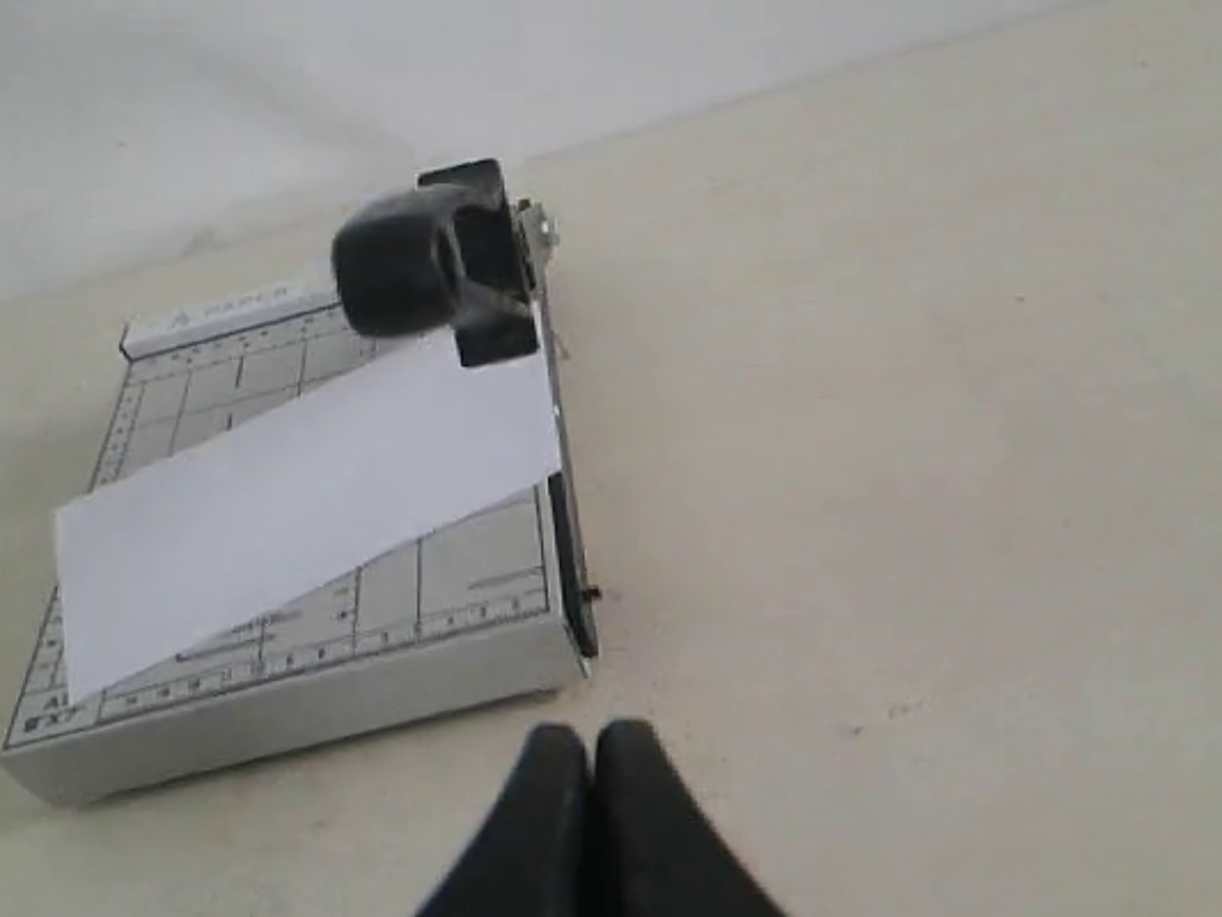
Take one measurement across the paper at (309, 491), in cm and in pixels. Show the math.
Actual span ≈ 17.9 cm
Opposite edges: (63, 607), (547, 380)
Apparent span = √((547 - 63)² + (607 - 380)²) = 535 px
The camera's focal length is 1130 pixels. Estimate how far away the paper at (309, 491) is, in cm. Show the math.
Depth = focal length × actual span / apparent span = 1130 × 17.9 / 535 = 37.8 cm
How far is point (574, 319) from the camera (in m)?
0.487
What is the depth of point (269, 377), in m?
0.448
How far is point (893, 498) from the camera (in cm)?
36.9
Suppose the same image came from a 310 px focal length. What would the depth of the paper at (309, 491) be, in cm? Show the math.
Depth = focal length × actual span / apparent span = 310 × 17.9 / 535 = 10.4 cm
